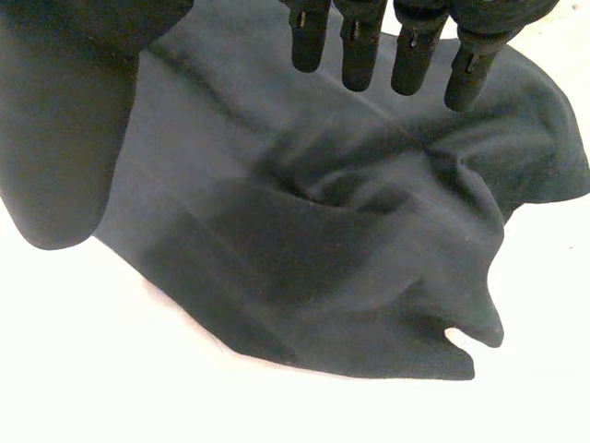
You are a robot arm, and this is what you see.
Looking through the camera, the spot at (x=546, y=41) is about 49 centimeters away.
